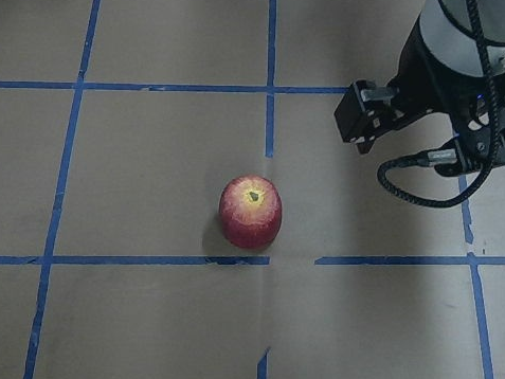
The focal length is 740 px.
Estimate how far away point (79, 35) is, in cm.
100.0
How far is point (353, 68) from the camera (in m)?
0.995
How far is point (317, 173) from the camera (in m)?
0.911
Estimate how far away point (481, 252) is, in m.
0.871
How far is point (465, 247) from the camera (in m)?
0.871
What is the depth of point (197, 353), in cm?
79.8
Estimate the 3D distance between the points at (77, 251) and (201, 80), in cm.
27.3
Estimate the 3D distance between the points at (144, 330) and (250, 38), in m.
0.415
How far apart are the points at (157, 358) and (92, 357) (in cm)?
6.9
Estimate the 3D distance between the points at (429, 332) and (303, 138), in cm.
28.8
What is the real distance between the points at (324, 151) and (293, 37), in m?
0.180
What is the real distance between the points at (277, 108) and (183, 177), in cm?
15.1
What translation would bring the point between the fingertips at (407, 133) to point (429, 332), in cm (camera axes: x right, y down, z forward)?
4.2, 21.8, 16.3
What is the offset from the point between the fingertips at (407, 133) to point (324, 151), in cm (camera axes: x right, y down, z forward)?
-7.5, 1.6, 27.5
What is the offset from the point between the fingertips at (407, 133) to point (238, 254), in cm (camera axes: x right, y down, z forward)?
-17.4, 13.5, 19.6
